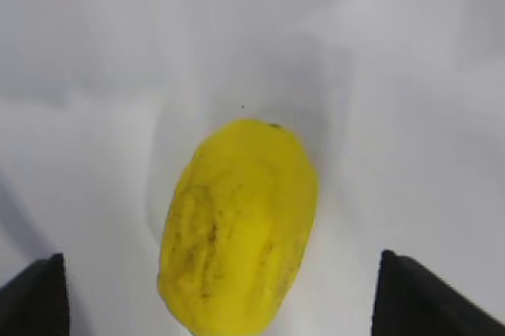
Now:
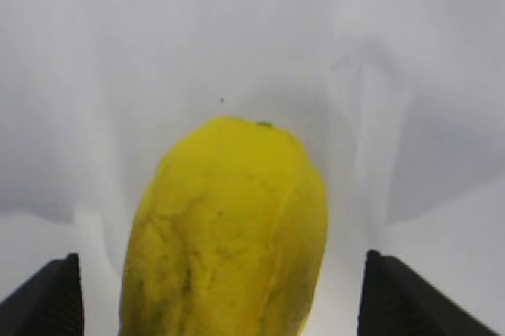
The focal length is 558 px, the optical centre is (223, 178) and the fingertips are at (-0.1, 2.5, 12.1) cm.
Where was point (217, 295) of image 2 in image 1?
[233, 243]
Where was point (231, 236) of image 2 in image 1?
[246, 201]
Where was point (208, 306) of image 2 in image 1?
[226, 251]
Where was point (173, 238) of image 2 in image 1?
[204, 202]
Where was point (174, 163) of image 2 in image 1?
[207, 150]
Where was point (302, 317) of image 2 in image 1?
[294, 269]
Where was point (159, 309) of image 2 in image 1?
[190, 252]
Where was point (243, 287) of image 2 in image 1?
[252, 238]
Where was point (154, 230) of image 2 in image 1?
[190, 196]
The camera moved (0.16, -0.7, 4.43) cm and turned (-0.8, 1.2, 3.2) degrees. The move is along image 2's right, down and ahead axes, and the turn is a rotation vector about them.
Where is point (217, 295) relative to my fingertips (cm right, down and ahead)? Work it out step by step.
Match in image 1: (233, 243)
Lens distortion: small
Without the rotation = (233, 243) rotated by (0.8, -1.2, -3.2) degrees = (225, 235)
Parallax in y = 235 - 295 = -60 px
Pixels from centre = 235 - 178 = 57 px
Depth = (focal length * move down - pixels from centre * move ahead) / parallax = (558 * (-0.7) - 57 * 4.43) / (-60) = (-390.6 - 252.51) / (-60) = -643.11 / (-60) = 10.7 cm
Right of the camera = (x - centre x) * depth / focal length = (217 - 223) * 10.7 / 558 = -0.1 cm
Down from the camera = (y - centre y) * depth / focal length = (295 - 178) * 10.7 / 558 = 2.2 cm
From the fingertips = (right, down, depth) - fingertips = (-0.1, 2.2, 10.7) - (-0.1, 2.5, 12.1) = (0.0, -0.3, -1.4) cm
Between the fingers? yes
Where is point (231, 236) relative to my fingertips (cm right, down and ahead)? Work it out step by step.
Match in image 1: (246, 201)
Lens distortion: small
Without the rotation = (246, 201) rotated by (0.8, -1.2, -3.2) degrees = (235, 192)
Parallax in y = 192 - 236 = -44 px
Pixels from centre = 192 - 178 = 14 px
Depth = (focal length * move down - pixels from centre * move ahead) / parallax = (558 * (-0.7) - 14 * 4.43) / (-44) = (-390.6 - 62.02) / (-44) = -452.62 / (-44) = 10.3 cm
Right of the camera = (x - centre x) * depth / focal length = (231 - 223) * 10.3 / 558 = 0.1 cm
Down from the camera = (y - centre y) * depth / focal length = (236 - 178) * 10.3 / 558 = 1.1 cm
From the fingertips = (right, down, depth) - fingertips = (0.1, 1.1, 10.3) - (-0.1, 2.5, 12.1) = (0.2, -1.4, -1.8) cm
Between the fingers? no
